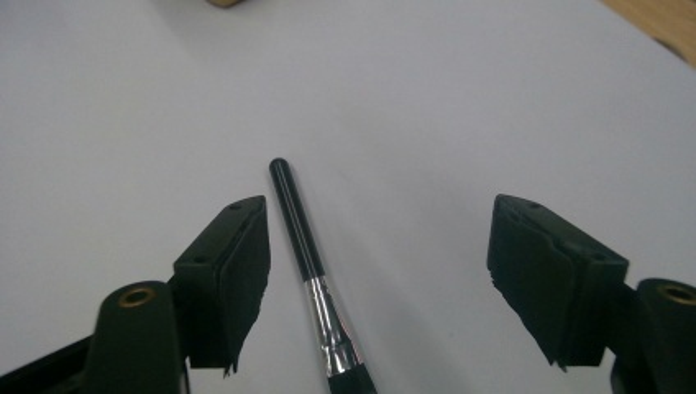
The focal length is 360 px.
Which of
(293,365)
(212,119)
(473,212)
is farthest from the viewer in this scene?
(212,119)

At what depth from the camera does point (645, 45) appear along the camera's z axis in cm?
25.5

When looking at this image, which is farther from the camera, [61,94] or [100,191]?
[61,94]

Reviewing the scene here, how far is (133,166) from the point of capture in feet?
0.690

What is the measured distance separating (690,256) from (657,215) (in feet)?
0.084

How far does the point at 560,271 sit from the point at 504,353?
0.121m

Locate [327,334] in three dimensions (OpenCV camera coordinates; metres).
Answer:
(-0.009, 0.067, 0.175)

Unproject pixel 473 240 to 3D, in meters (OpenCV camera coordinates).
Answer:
(0.070, 0.023, 0.196)

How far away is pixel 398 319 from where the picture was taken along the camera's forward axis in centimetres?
17.9

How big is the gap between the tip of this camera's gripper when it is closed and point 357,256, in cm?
8.2

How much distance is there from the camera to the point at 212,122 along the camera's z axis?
0.224 meters

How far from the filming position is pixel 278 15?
26.2cm

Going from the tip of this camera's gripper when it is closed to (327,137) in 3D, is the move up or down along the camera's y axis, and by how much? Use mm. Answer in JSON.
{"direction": "up", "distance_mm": 46}

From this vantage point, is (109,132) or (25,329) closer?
(25,329)

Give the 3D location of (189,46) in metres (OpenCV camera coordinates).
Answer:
(-0.110, -0.106, 0.249)

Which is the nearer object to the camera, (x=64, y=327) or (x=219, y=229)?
(x=219, y=229)

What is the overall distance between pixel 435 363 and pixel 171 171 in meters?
0.179

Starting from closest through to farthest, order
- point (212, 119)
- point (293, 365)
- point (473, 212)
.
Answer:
point (293, 365)
point (473, 212)
point (212, 119)

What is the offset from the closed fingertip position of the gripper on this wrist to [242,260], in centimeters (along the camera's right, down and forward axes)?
(-3.2, 0.5, -3.4)

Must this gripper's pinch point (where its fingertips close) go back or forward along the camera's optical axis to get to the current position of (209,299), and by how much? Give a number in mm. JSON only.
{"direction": "back", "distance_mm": 44}

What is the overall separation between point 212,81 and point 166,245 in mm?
113

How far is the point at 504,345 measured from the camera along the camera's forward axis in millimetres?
174

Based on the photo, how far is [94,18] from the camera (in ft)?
0.844

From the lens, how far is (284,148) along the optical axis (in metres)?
0.217

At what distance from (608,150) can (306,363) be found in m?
0.218

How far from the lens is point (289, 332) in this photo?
0.175 meters
